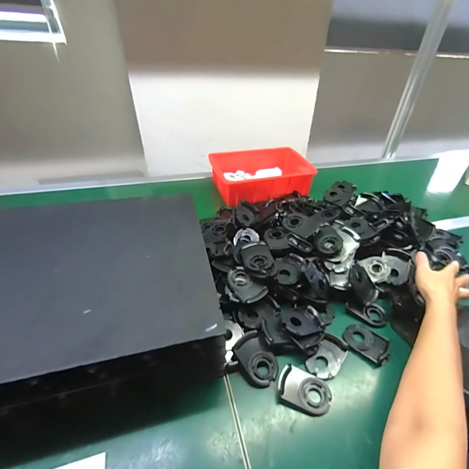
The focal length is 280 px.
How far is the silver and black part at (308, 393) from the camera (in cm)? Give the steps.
Edges: (278, 381), (330, 404)
Actual size ≈ 9.0 cm
Apparent size = √((330 − 278)² + (404 − 381)²) = 57 px
Depth = focal length × actual size / apparent size = 280 × 9.0 / 57 = 44.2 cm
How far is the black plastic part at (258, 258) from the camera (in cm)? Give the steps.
Edges: (261, 242), (261, 278)
Actual size ≈ 7.5 cm
Apparent size = 278 − 242 = 36 px
Depth = focal length × actual size / apparent size = 280 × 7.5 / 36 = 58.3 cm
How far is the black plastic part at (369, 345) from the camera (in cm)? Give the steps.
Edges: (344, 330), (388, 356)
Actual size ≈ 9.2 cm
Apparent size = √((388 − 344)² + (356 − 330)²) = 51 px
Depth = focal length × actual size / apparent size = 280 × 9.2 / 51 = 50.5 cm
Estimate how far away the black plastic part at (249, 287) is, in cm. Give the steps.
Edges: (228, 272), (262, 298)
Actual size ≈ 7.9 cm
Apparent size = √((262 − 228)² + (298 − 272)²) = 43 px
Depth = focal length × actual size / apparent size = 280 × 7.9 / 43 = 51.4 cm
